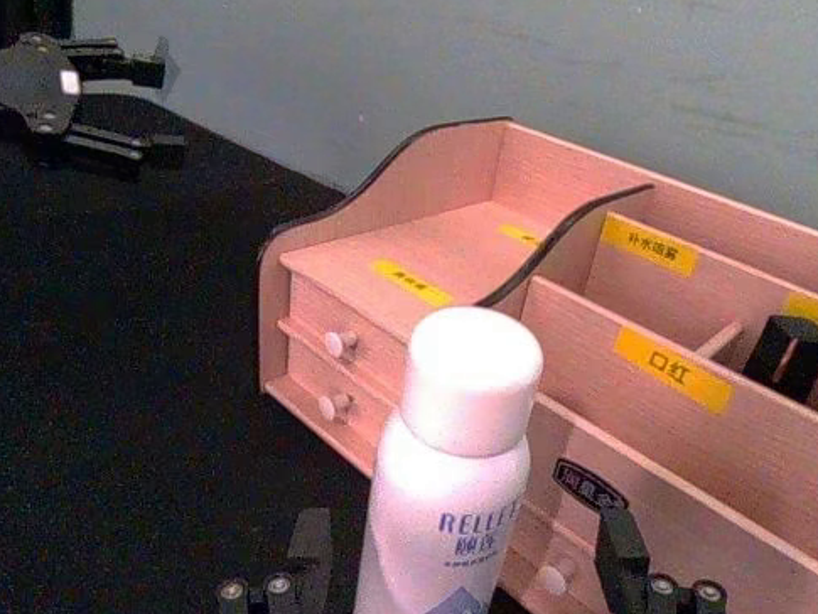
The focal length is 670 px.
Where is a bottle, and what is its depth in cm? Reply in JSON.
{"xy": [451, 466], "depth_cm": 17.0}
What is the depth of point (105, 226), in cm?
51.4
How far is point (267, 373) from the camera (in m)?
0.362
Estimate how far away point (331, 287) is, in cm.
31.4
